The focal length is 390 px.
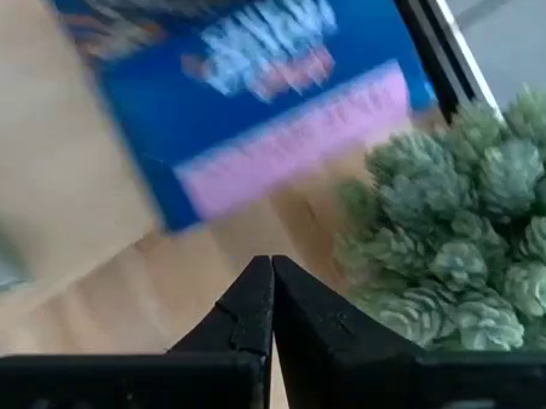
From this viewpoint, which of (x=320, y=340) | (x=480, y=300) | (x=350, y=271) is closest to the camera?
(x=320, y=340)

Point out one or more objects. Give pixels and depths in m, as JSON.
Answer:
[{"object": "spiky green plant", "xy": [483, 228], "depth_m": 0.166}]

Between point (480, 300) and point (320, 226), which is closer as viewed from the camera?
point (480, 300)

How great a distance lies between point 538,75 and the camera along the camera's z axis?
130.7 cm

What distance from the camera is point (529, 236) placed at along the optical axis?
0.153 meters

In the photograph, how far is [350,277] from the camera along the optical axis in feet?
0.672

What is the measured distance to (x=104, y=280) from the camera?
0.232 metres

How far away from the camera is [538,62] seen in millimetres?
1312

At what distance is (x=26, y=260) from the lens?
7.13 inches

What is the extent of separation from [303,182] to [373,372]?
22.1 centimetres

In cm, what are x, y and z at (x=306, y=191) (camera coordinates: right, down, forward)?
(2.2, -0.9, 26.5)

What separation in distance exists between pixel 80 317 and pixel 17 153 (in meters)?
0.104

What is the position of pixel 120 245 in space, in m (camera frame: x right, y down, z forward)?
(-0.078, 0.021, 0.195)

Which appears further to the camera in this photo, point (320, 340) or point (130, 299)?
point (130, 299)

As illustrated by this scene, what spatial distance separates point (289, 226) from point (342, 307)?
7.33 inches

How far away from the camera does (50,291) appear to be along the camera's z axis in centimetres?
18.7

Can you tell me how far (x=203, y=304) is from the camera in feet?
0.803

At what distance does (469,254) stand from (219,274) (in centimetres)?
14.5
